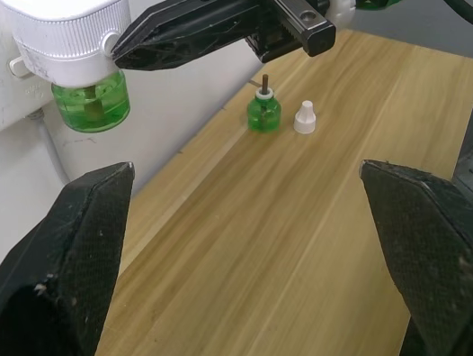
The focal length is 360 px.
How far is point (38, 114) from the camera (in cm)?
25.8
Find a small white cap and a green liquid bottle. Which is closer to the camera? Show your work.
Small white cap: at (304, 124), depth ≈ 44.9 cm
Green liquid bottle: at (90, 109), depth ≈ 19.9 cm
Depths: 19.9 < 44.9
Closer: green liquid bottle
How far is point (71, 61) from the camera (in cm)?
17.0
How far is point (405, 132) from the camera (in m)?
0.441
